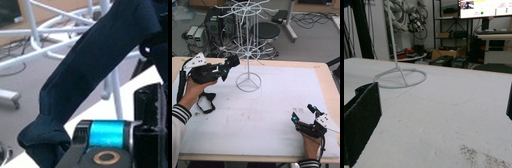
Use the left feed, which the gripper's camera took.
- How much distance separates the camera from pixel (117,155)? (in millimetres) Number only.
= 70
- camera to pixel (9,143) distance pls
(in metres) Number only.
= 1.56
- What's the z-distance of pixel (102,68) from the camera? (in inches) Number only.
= 4
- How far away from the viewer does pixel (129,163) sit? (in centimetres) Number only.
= 7
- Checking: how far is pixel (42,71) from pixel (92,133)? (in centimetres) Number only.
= 218
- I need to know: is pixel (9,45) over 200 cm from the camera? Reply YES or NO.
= YES.
